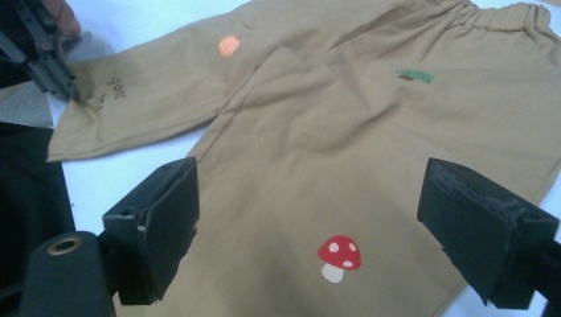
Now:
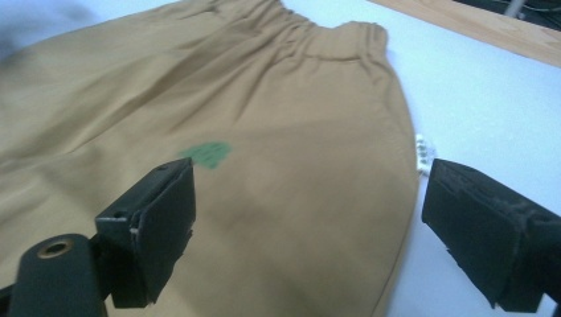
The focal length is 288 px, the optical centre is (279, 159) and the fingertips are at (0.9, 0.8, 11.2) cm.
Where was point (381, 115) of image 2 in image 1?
[548, 68]
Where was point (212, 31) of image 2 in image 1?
out of view
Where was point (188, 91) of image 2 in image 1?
[393, 31]
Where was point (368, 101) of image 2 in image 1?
[534, 59]
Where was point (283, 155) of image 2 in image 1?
[474, 83]
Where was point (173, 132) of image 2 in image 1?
[381, 58]
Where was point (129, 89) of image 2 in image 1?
[359, 16]
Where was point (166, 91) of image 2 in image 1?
[381, 26]
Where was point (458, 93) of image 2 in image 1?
out of view
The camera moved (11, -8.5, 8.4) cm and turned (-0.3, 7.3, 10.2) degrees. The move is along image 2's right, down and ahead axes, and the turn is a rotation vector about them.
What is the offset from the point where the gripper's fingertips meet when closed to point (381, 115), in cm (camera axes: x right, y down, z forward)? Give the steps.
Same point in image 1: (548, 68)
Lens distortion: small
Corrected for the turn = (548, 68) rotated by (0.3, -7.3, -10.2) degrees = (469, 36)
Disparity in x = 469 − 381 = 88 px
Pixels from centre = 469 − 279 = 190 px
Depth = (focal length × move right − pixels from centre × move ahead) / disparity = (288 × 11 − 190 × 8.4) / 88 = (3168 − 1596) / 88 = 1572 / 88 = 17.9 cm
Right of the camera = (x − centre x) × depth / focal length = (381 − 279) × 17.9 / 288 = 6.3 cm
Down from the camera = (y − centre y) × depth / focal length = (115 − 159) × 17.9 / 288 = -2.7 cm
From the fingertips = (right, down, depth) − fingertips = (6.3, -2.7, 17.9) − (0.9, 0.8, 11.2) = (5.4, -3.5, 6.7) cm
If I closed now, would that point be between the fingertips? no
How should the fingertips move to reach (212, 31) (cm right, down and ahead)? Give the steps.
Same point in image 1: out of view, so can't triangulate
Depth by eye ≈ 24.6 cm
Right of the camera = (x − centre x) × depth / focal length = (212 − 279) × 24.6 / 288 = -5.7 cm
Down from the camera = (y − centre y) × depth / focal length = (31 − 159) × 24.6 / 288 = -10.9 cm
From the fingertips = (right, down, depth) − fingertips = (-5.7, -10.9, 24.6) − (0.9, 0.8, 11.2) = (-6.6, -11.7, 13.4) cm
If I closed now, would that point be between the fingertips? no
